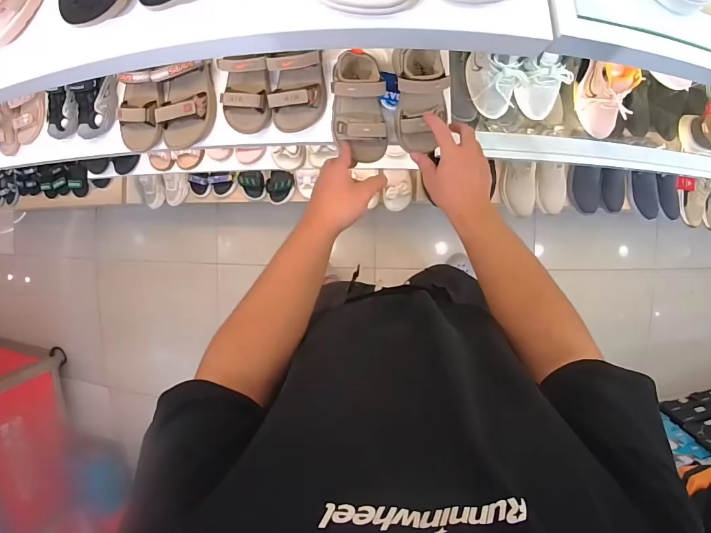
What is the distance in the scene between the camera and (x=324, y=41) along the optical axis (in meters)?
0.240

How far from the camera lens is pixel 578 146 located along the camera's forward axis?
2.790ft

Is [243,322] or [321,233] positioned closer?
[243,322]

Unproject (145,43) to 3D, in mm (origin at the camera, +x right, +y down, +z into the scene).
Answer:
(-144, -151, 233)

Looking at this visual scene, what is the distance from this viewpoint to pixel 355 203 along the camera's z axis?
1.696 feet

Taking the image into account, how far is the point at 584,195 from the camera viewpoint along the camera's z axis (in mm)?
1122

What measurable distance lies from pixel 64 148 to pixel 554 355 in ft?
2.946

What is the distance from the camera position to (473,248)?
512mm

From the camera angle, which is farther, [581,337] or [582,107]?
[582,107]

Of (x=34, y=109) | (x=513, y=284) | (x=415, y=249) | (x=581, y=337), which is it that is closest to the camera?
(x=581, y=337)

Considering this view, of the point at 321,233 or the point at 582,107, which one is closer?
the point at 321,233

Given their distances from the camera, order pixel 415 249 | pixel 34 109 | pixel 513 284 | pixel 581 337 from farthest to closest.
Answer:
1. pixel 415 249
2. pixel 34 109
3. pixel 513 284
4. pixel 581 337

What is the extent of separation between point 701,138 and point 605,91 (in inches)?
13.16

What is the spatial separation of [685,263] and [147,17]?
2.104m

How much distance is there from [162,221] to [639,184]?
174.1cm

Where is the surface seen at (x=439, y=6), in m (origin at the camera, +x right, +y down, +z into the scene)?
(0.052, -0.154, 0.214)

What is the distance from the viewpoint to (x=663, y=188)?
1.136m

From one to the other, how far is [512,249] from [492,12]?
12.42 inches

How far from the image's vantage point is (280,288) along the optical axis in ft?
1.483

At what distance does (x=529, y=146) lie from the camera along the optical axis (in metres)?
0.761

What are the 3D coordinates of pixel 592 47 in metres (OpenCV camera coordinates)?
(0.165, -0.148, 0.229)

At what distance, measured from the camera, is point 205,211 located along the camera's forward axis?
58.63 inches

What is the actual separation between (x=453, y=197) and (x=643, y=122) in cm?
91.4
